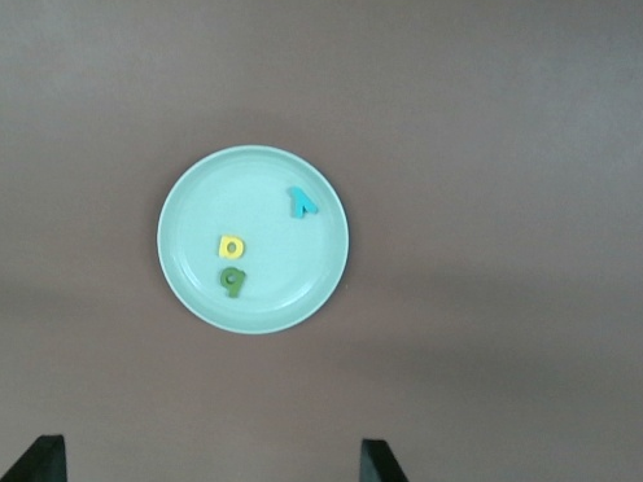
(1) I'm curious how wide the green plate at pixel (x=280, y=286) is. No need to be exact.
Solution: 20 cm
